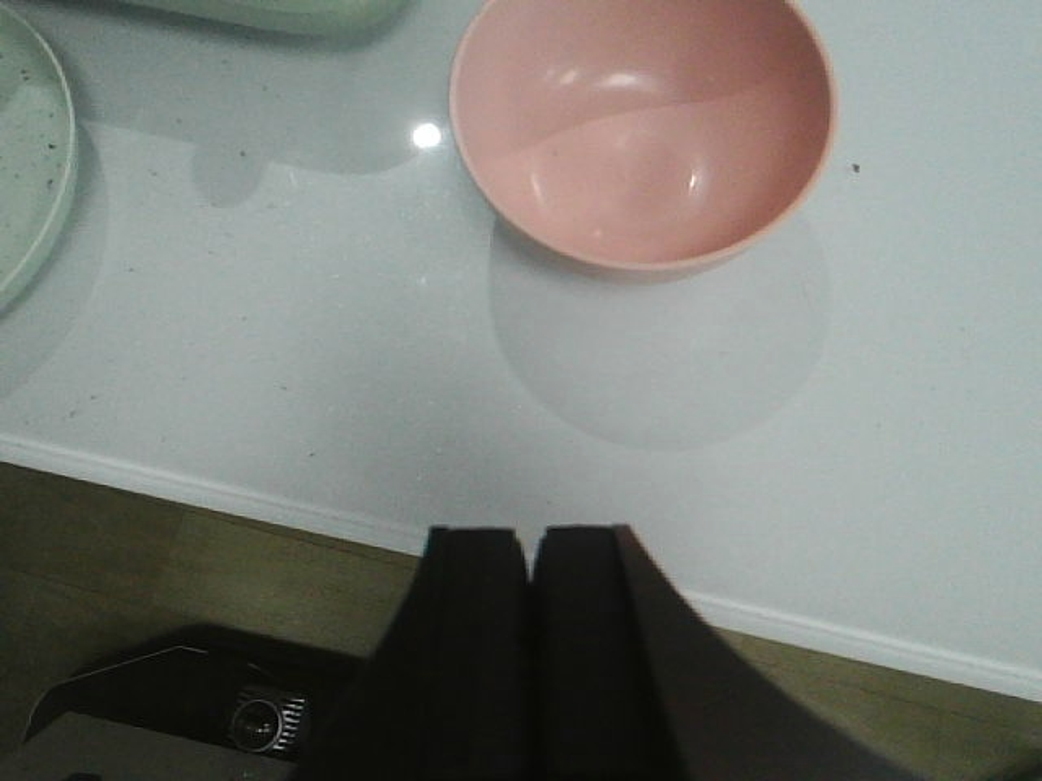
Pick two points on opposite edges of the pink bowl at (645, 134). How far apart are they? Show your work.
Real size ~ 13.0 cm
Opposite edges: (456, 135), (831, 135)
Apparent size = 831 - 456 = 375 px
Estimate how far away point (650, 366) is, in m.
0.31
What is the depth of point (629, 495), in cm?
29.9
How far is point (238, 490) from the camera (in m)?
0.30
